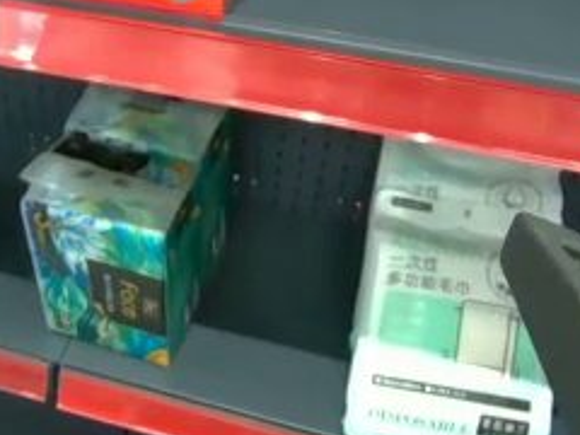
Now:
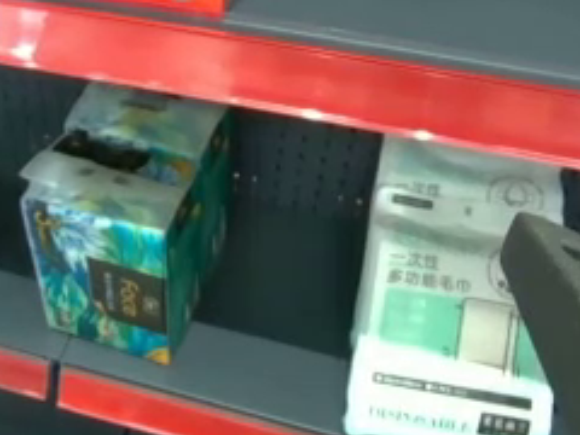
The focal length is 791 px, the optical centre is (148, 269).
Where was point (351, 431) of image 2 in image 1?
[351, 433]
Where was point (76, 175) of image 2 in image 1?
[76, 177]
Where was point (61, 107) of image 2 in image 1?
[61, 109]
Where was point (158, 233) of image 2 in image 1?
[157, 235]
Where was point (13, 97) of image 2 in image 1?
[13, 99]
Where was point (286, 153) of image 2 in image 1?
[286, 155]
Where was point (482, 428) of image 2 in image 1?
[481, 430]
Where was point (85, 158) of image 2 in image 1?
[86, 160]
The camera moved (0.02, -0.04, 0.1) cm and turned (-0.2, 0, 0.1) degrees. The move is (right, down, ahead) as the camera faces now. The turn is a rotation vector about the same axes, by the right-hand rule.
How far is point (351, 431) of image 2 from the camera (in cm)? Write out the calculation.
In image 1: (351, 433)
Lens distortion: small
Corrected for the turn = (351, 433) rotated by (0.2, 0, -0.1) degrees = (351, 430)
Disparity in y = 430 - 431 = -1 px, too small to triangulate
Depth ≈ 68.0 cm
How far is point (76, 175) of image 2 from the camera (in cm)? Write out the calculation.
In image 1: (76, 177)
Lens distortion: small
Corrected for the turn = (76, 177) rotated by (0.2, 0, -0.1) degrees = (76, 174)
Disparity in y = 174 - 175 = -1 px, too small to triangulate
Depth ≈ 64.2 cm
